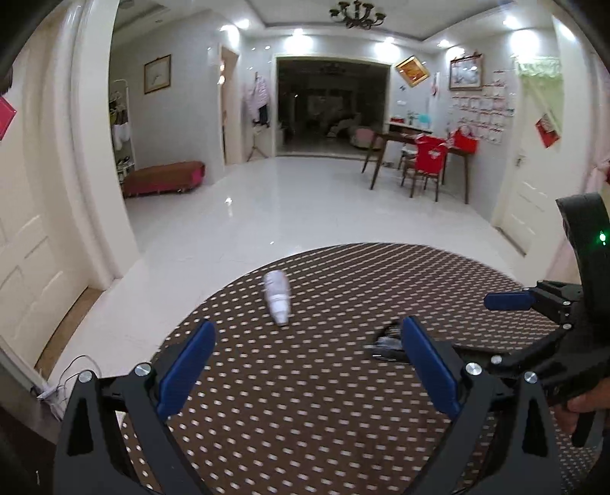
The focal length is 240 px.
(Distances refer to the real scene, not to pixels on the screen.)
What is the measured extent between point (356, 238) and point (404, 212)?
0.882 metres

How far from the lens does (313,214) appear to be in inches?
88.39

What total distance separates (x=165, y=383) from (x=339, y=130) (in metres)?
5.546

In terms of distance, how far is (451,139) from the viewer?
2.646 metres

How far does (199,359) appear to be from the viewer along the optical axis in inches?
3.53

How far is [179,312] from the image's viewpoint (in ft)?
3.842

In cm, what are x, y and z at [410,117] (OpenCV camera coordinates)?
(201.0, -266.5, 367.7)

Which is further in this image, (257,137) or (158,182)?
(257,137)

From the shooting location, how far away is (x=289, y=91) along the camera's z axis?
4.150 m

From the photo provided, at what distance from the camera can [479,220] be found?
2.373 metres

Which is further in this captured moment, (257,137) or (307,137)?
(307,137)

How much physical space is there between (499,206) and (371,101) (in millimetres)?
3545

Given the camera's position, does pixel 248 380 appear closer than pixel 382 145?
Yes

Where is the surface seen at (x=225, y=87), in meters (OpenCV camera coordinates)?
(-1.397, -2.881, 3.103)

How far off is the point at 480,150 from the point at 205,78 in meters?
3.803

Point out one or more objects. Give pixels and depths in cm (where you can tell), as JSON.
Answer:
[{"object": "crumpled white paper cup", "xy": [277, 296]}, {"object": "low red bench", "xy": [164, 179], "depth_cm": 262.0}, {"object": "glossy white floor", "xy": [324, 198], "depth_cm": 258.7}, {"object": "red chair", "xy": [427, 156], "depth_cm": 238.1}, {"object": "round table", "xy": [343, 400]}]

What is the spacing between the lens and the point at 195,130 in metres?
2.622

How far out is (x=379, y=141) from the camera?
13.642 ft
